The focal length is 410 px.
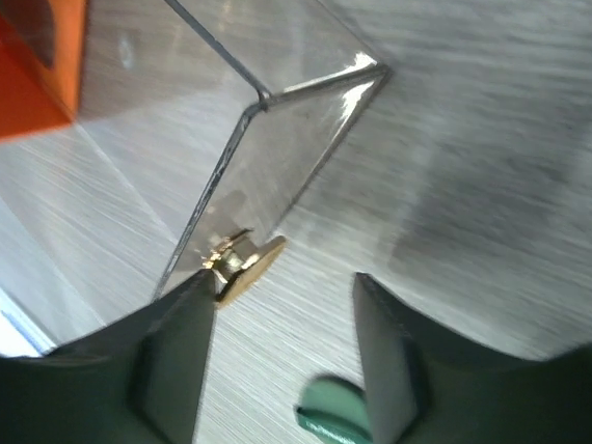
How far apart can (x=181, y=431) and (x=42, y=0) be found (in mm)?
238

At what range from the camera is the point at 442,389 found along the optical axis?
63 mm

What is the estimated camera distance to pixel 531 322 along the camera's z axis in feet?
0.423

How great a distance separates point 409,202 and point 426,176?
11 mm

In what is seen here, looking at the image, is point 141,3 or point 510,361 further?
point 141,3

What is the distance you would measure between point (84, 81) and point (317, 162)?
0.166 meters

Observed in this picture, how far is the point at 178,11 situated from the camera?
0.172 meters

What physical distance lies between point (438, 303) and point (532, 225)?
4.4 cm

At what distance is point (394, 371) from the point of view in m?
0.092

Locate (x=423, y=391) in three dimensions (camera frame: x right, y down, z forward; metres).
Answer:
(0.023, 0.030, 0.072)

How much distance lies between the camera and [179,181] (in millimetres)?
217

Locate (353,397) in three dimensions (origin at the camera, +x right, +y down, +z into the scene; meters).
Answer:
(0.027, 0.083, 0.189)

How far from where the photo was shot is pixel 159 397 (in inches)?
3.33

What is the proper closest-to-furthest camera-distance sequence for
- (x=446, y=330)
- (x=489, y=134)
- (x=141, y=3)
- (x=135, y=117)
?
(x=446, y=330)
(x=489, y=134)
(x=141, y=3)
(x=135, y=117)

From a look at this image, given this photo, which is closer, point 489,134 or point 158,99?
point 489,134

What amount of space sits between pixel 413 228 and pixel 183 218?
0.442 feet

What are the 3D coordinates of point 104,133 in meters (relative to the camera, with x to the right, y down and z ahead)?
(-0.116, -0.054, 0.246)

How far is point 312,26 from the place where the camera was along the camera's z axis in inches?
5.41

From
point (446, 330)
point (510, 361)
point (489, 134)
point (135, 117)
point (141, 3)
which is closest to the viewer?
point (510, 361)

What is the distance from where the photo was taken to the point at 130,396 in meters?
0.070

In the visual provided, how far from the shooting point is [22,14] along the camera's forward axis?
23.9 centimetres

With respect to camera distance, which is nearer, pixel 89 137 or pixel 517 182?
pixel 517 182

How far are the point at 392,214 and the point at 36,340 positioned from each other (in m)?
0.625
